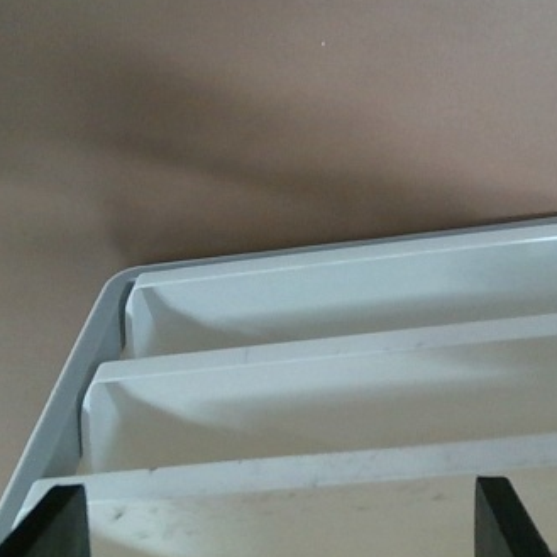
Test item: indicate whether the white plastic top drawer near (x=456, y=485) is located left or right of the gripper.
Right

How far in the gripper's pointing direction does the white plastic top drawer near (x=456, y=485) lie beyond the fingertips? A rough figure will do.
4 centimetres

